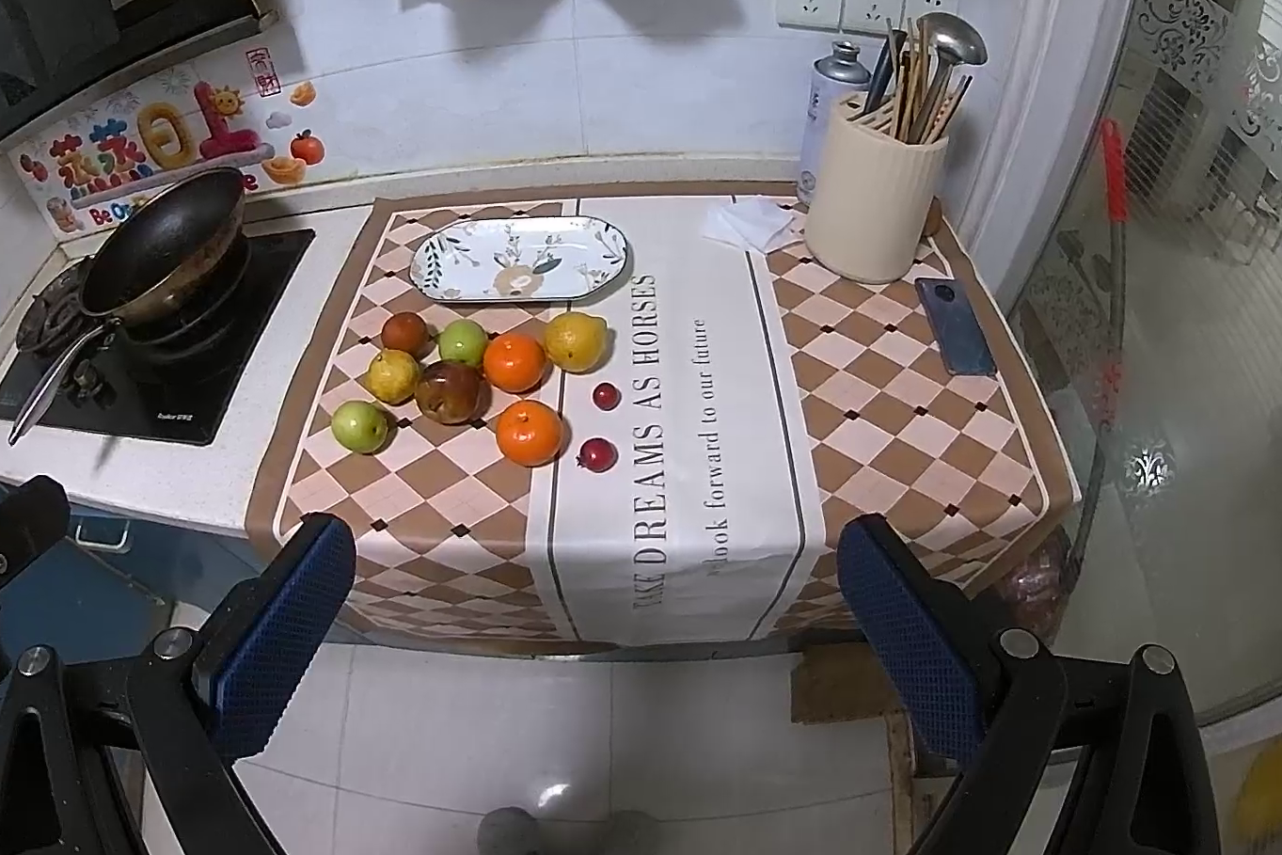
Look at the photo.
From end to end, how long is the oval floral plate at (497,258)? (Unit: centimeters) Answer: Roughly 28.3 cm at its longest.
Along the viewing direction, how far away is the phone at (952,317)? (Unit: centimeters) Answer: It's 63.3 cm away.
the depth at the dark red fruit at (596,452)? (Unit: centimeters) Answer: 54.0 cm or so.
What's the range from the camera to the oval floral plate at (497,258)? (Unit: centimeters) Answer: About 75.6 cm.
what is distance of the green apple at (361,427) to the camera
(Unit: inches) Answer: Estimated at 21.8 in.
